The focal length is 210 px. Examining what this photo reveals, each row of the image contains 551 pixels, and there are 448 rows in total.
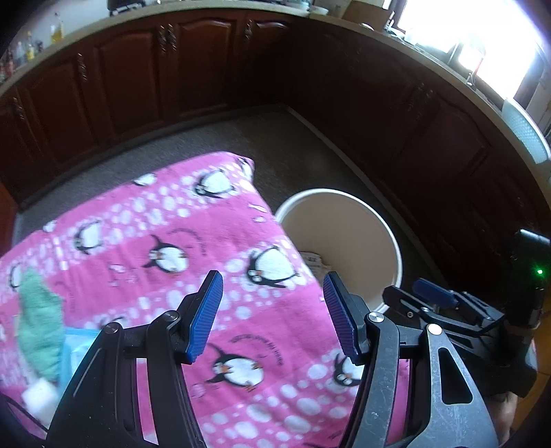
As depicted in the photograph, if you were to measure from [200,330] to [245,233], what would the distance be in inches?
6.95

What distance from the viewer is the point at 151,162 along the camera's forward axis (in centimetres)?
96.4

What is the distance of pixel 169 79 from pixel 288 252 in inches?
42.70

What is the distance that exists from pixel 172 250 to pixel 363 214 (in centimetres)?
37.6

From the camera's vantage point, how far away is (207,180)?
10.89 inches

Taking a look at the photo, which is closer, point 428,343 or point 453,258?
point 428,343

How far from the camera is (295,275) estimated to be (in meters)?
0.228

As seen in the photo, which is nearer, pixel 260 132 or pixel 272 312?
pixel 272 312

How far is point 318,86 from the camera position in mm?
1046

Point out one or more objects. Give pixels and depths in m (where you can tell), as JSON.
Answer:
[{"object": "green cloth", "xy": [38, 310]}, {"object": "bucket", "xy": [396, 248], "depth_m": 0.376}, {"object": "pale blue packet", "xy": [74, 345]}]

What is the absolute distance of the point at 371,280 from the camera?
43.3 centimetres

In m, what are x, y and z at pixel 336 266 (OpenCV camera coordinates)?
(0.180, 0.114, 0.571)

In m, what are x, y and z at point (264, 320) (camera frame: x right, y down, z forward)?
(-0.008, 0.094, 0.196)

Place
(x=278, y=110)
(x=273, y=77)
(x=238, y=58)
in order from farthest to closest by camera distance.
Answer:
(x=278, y=110) → (x=273, y=77) → (x=238, y=58)

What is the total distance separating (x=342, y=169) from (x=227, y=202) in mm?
1055

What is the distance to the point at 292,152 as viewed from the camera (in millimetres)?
1171

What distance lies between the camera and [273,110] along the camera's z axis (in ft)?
4.496

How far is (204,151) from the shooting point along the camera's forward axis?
1.064m
